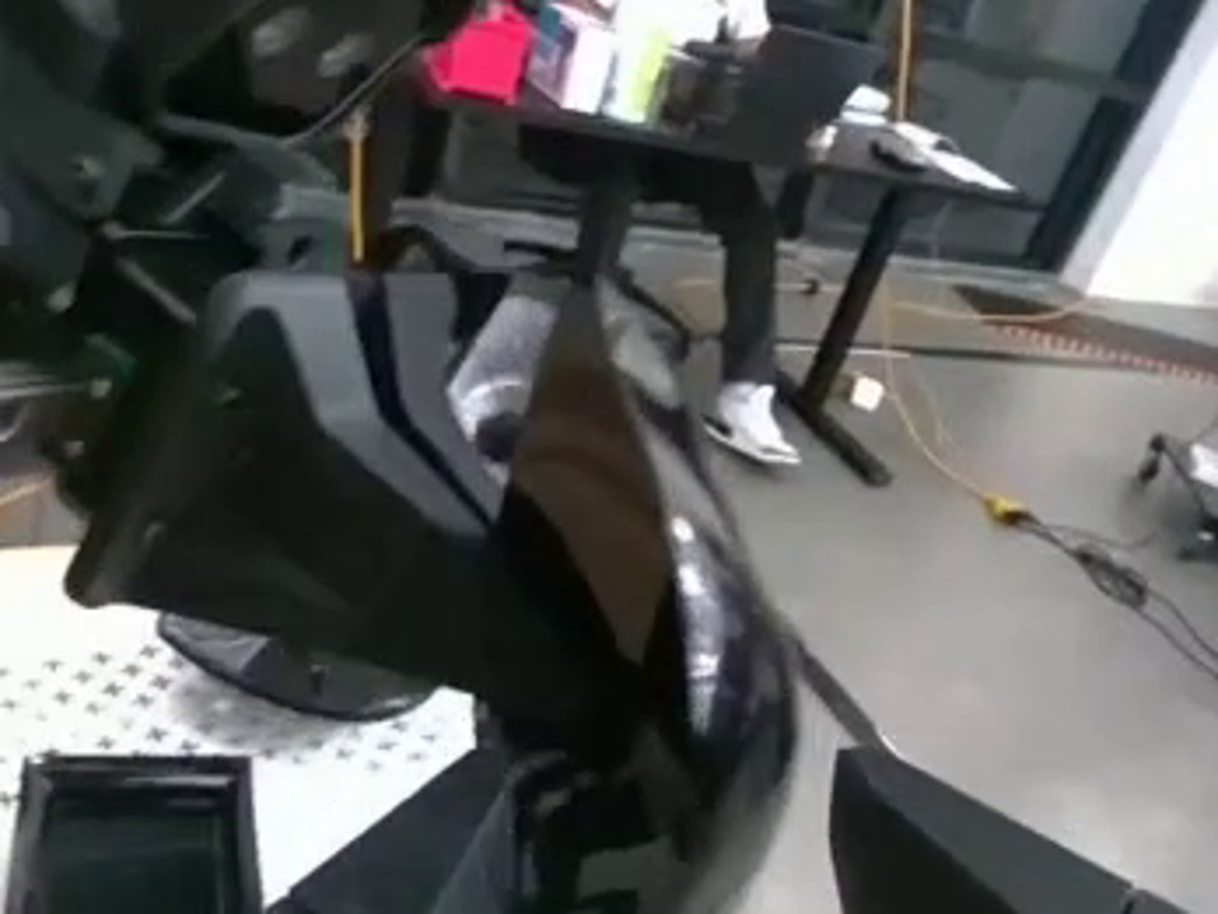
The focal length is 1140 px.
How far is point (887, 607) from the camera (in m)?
2.53
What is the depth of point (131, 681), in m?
0.38
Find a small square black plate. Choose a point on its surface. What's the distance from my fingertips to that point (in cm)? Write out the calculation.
Where the fingertips would meet: pixel (693, 788), depth ≈ 10.9 cm
Small square black plate: pixel (134, 887), depth ≈ 29.5 cm
Forward = object depth − fingertip depth = 29.5 − 10.9 = 18.6 cm
Right of the fingertips ≈ -12.8 cm
Down from the fingertips ≈ 5.8 cm
Distance = √(forward² + right² + down²) = √(18.6² + (-12.8)² + 5.8²) = 23.3 cm
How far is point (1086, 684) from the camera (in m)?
2.49
